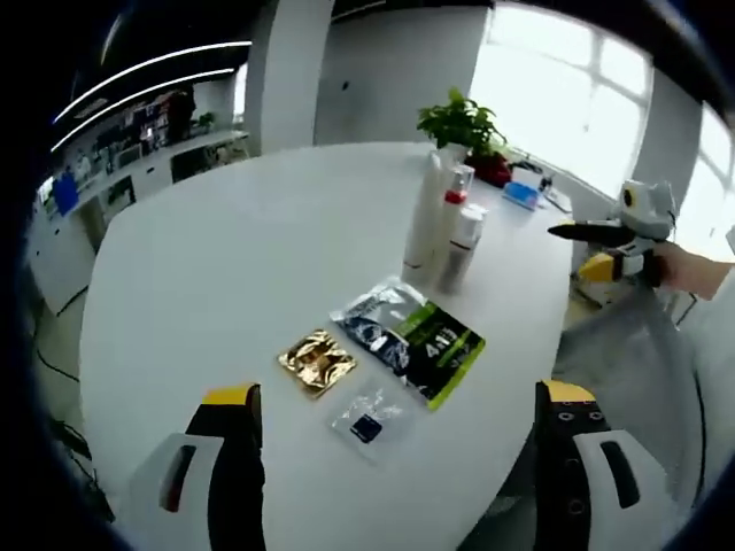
In this image, the depth of the point at (563, 311) is roughly 35.2 cm.
The point at (500, 209) has a depth from the camera of 68.6 cm.
Along the camera's viewing axis, the point at (430, 444) is 18.3 cm out.
Of the point at (523, 249) and the point at (239, 113), the one nearer the lens is the point at (523, 249).
From the lens, the point at (325, 474) is about 14.9 cm away.
The camera sees the point at (202, 237) at a depth of 36.0 cm.
